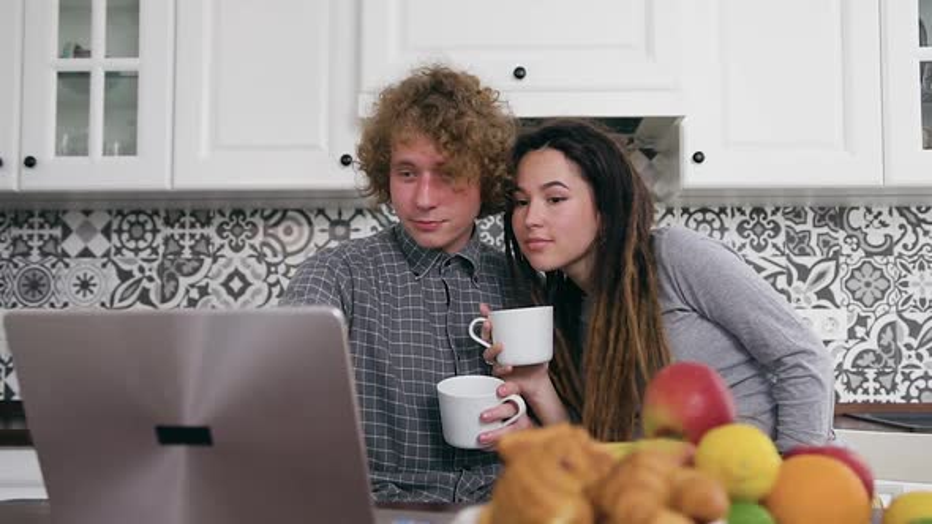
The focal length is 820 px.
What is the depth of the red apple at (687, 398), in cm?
47.7
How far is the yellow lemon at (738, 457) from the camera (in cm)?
43.0
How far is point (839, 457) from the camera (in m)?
0.472
